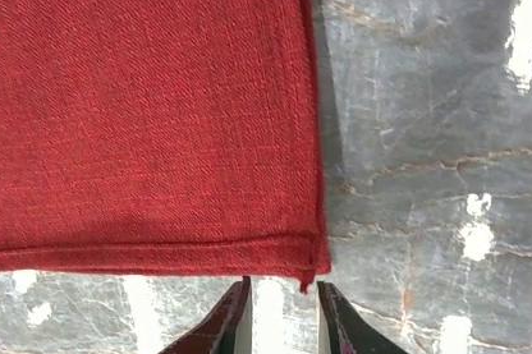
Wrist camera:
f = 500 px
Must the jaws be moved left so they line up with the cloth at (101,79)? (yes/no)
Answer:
Yes
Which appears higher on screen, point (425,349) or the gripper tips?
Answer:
In the photo, the gripper tips appear higher than point (425,349).
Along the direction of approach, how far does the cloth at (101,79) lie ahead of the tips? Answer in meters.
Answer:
Roughly 0.062 meters ahead of the tips.
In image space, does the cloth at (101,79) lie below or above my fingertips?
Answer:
The cloth at (101,79) appears above the fingertips in the camera image.
